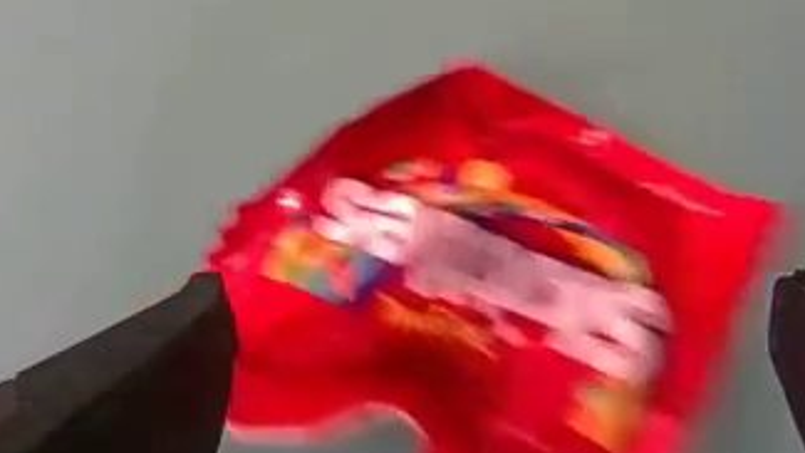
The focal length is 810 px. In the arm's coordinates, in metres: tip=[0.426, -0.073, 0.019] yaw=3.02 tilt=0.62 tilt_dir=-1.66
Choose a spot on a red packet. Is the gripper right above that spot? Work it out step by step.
Red packet: pixel (489, 300)
Spot straight below the gripper: (505, 320)
Error right in the image ≈ -0.002 m
Error up in the image ≈ 0.003 m
Image right, in the arm's axes = (cos(yaw), sin(yaw)) = (cos(3.02), sin(3.02)) = (-0.993, 0.121)
Image up, in the arm's axes = (-sin(yaw), cos(yaw)) = (-0.121, -0.993)
Move = error right × image right + error up × image up = -0.002 × (-0.993, 0.121) + 0.003 × (-0.121, -0.993) = (0.002, -0.003) m
Target = tip + move = (0.426, -0.073) + (0.002, -0.003) = (0.428, -0.076) m
Distance to move = √(0.002² + (-0.003)²) = 0.004 m
Lined up (within 0.02 m)? 0.004 < 0.02, so yes
